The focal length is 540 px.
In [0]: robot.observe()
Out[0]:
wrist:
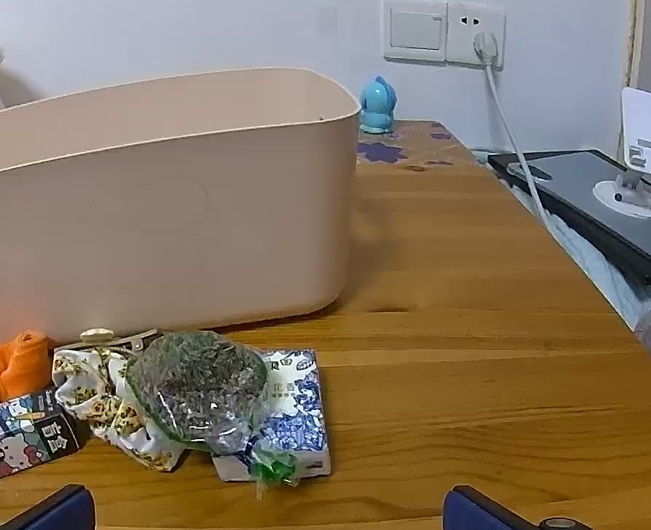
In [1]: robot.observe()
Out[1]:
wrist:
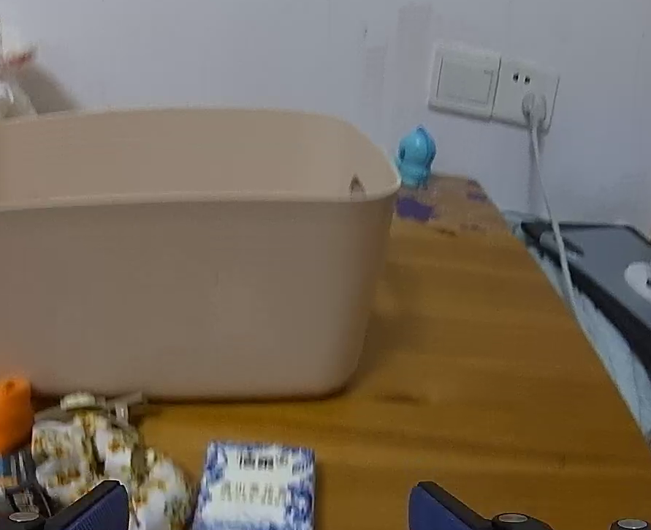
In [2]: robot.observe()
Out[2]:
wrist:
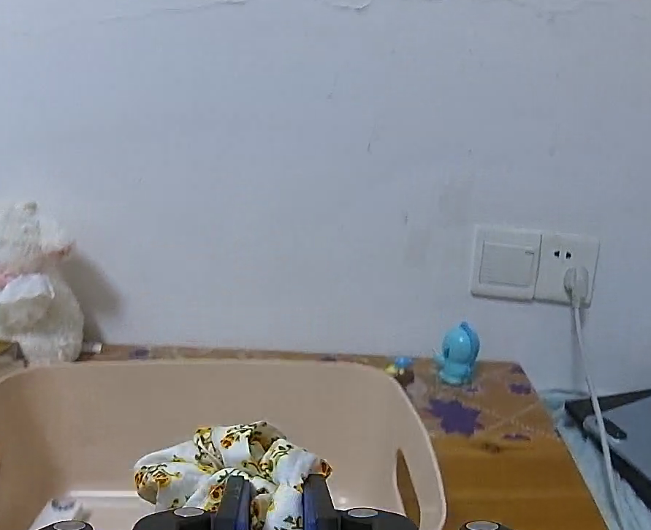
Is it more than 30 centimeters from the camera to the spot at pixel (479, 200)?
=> Yes
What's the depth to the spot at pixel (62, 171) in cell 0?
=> About 23 centimeters
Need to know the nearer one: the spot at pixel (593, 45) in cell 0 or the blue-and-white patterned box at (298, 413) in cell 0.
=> The blue-and-white patterned box at (298, 413) in cell 0
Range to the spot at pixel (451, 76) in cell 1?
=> About 66 centimeters
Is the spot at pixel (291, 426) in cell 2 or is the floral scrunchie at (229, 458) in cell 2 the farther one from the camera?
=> The spot at pixel (291, 426) in cell 2
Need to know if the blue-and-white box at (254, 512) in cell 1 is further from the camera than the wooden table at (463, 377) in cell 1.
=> No
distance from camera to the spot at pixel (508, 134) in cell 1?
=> About 70 centimeters
